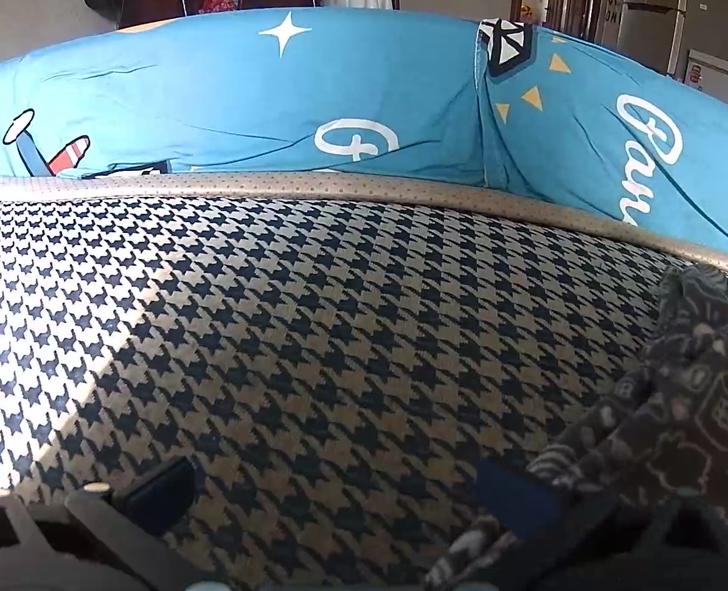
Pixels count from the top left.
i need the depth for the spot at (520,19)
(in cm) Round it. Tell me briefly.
About 341 cm from the camera.
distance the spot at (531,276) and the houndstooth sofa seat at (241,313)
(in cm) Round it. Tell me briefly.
About 20 cm.
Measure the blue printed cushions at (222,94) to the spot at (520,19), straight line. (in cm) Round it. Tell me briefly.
Close to 414 cm.
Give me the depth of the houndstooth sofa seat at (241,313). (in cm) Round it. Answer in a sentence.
Its depth is about 27 cm.
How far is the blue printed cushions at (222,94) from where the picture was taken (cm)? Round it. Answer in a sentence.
Its depth is about 40 cm.
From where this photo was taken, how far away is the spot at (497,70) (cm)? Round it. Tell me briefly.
Roughly 37 cm.
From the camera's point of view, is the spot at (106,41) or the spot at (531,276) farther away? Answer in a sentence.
The more distant is the spot at (106,41).
